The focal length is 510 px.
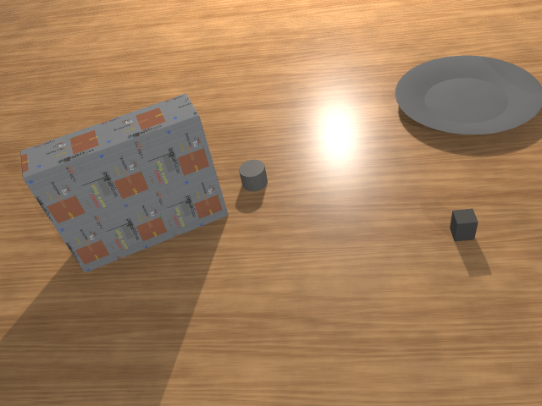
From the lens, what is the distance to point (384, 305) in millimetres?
538

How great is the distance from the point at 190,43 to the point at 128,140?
556 millimetres

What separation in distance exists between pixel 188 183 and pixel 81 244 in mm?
146

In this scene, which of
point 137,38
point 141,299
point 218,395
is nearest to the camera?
point 218,395

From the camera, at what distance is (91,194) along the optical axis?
0.563 m

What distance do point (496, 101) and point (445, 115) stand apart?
0.081m

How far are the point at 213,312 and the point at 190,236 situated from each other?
0.408 feet

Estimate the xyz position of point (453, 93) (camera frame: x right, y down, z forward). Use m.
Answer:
(0.281, -0.169, 0.779)

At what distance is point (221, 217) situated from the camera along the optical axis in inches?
26.13

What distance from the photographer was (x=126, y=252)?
0.636 meters

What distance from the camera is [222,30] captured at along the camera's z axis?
1.051 m

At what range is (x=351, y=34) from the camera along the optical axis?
37.95 inches

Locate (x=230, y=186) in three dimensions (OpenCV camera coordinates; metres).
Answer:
(-0.056, -0.023, 0.707)

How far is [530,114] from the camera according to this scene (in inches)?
27.48

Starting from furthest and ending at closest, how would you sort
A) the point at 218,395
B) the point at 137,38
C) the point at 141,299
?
1. the point at 137,38
2. the point at 141,299
3. the point at 218,395

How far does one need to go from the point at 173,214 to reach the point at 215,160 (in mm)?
152

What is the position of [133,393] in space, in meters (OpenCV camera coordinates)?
(-0.138, 0.192, 0.508)

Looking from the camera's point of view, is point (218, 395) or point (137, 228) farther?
point (137, 228)

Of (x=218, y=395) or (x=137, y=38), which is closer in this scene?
(x=218, y=395)

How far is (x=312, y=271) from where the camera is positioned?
58.3 centimetres

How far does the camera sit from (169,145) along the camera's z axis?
1.846ft

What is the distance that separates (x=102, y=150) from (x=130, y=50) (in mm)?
587
